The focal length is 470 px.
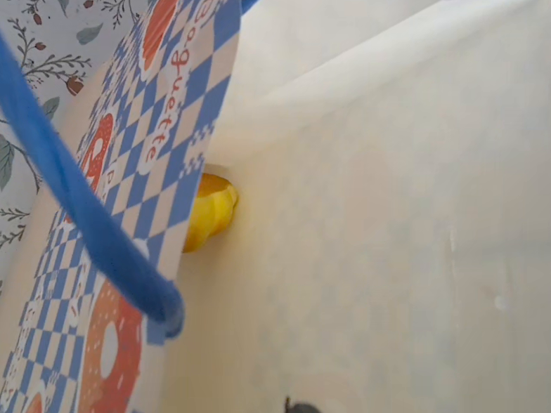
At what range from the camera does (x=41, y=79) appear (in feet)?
1.128

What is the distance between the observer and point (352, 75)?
0.262 meters

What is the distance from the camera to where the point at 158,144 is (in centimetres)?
13.1

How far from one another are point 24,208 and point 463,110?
27.9 centimetres

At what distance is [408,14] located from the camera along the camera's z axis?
0.224m

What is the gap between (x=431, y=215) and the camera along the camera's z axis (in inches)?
9.34

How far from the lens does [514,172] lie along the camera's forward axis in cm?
21.8

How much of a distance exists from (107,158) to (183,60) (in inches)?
2.30

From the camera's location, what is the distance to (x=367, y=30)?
0.761ft

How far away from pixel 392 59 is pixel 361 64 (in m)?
0.014

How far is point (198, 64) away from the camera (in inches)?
5.03

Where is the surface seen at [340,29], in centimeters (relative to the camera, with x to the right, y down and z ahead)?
(2.8, -7.8, 23.3)

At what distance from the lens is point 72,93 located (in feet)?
1.176

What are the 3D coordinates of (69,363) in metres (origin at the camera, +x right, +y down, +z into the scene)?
(-0.060, 0.044, 0.132)

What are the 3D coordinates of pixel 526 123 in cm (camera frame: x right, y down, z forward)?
(9.1, -3.1, 21.7)

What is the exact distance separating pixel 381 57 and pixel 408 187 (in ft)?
0.195

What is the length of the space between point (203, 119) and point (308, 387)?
18.7 cm
